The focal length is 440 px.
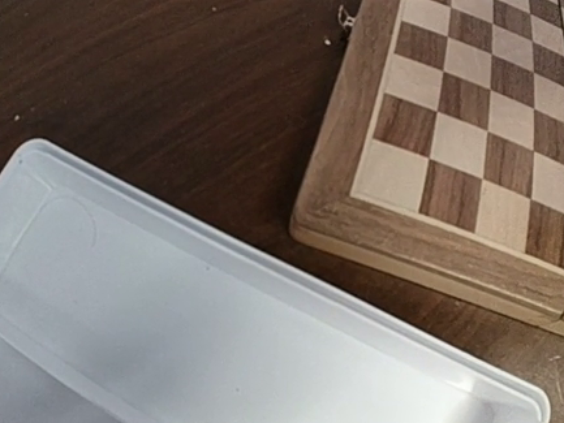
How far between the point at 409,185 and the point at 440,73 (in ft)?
0.253

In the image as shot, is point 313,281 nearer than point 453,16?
Yes

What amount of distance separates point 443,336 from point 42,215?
0.215m

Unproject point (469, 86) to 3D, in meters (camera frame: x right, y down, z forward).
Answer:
(0.106, -0.071, 0.228)

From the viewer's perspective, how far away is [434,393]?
18.7 centimetres

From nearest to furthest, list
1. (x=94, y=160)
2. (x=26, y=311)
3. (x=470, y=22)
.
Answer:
(x=26, y=311) < (x=94, y=160) < (x=470, y=22)

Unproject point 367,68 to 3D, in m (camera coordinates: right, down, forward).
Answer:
(0.047, -0.078, 0.227)

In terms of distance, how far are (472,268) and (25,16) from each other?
33.7 cm

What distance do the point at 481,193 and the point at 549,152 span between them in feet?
0.191

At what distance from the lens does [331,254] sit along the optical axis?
21.3cm

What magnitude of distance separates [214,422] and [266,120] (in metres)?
0.158

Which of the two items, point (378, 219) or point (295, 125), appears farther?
point (295, 125)

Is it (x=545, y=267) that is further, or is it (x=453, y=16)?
(x=453, y=16)

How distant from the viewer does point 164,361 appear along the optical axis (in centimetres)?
18.6

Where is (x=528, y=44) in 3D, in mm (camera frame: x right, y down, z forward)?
(163, -111, 247)

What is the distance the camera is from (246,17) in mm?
270

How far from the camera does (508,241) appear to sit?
194 mm

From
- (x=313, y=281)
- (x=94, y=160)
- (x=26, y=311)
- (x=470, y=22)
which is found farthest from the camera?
(x=470, y=22)

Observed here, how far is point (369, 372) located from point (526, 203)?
11.7cm

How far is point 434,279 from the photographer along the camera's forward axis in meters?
0.196

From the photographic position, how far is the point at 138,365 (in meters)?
0.184

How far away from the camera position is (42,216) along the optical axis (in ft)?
0.682

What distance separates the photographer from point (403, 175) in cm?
20.4
